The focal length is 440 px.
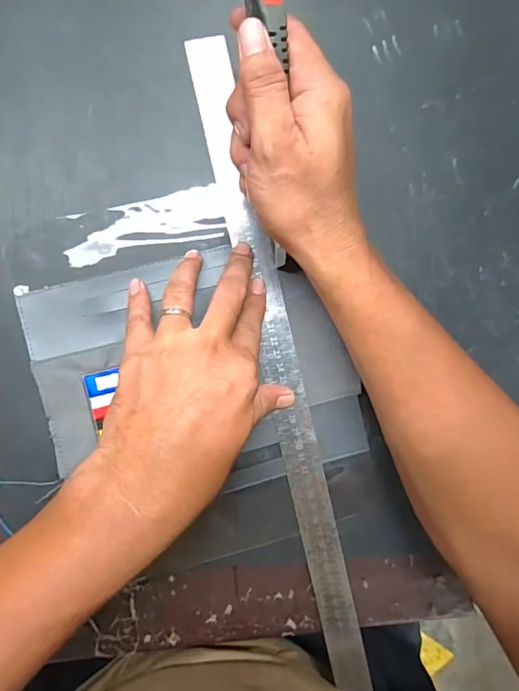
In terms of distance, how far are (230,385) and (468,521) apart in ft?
0.537

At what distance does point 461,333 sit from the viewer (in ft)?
1.139

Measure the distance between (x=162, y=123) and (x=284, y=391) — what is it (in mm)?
210

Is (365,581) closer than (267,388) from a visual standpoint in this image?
No

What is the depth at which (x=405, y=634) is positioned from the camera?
18.28 inches

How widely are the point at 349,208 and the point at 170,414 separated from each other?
0.154 meters

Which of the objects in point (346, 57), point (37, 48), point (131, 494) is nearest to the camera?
point (131, 494)

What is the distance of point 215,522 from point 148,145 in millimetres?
281

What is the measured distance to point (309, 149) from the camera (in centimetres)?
22.9

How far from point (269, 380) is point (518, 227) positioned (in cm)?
23.1

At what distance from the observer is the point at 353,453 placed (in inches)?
13.41

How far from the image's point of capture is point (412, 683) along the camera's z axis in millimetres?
448

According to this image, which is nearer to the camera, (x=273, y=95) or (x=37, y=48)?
(x=273, y=95)

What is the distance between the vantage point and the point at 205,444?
23.7 cm

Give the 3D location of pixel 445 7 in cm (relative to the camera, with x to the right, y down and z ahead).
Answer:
(14.0, -25.6, 32.9)

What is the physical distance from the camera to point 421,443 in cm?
27.2

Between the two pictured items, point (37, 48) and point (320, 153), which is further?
point (37, 48)

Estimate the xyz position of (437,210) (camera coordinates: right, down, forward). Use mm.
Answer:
(136, -104, 338)

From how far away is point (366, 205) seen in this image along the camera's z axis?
336 millimetres

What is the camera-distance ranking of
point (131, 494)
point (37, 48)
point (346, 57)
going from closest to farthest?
1. point (131, 494)
2. point (37, 48)
3. point (346, 57)

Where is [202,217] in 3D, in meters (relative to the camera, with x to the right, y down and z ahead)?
(-0.041, -0.094, 0.320)

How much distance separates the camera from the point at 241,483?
333 mm

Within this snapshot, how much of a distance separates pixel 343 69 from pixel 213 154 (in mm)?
117
